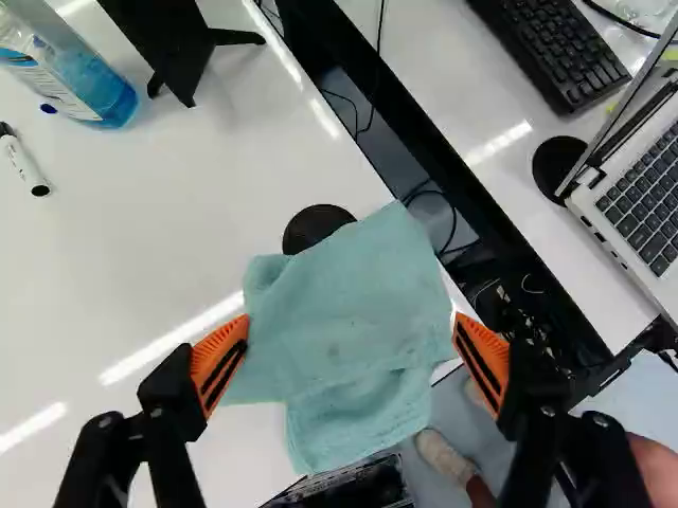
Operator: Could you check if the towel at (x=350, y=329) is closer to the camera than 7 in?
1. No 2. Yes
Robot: 1
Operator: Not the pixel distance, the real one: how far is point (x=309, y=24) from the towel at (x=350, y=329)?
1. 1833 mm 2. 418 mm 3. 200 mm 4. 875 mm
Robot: 2
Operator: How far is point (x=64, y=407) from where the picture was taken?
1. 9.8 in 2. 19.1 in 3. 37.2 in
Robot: 1
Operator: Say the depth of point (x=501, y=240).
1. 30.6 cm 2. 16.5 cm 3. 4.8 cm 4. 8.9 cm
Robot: 1
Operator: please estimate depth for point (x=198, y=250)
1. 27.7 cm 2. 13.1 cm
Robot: 1
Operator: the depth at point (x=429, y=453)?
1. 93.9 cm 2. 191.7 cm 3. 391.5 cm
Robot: 1
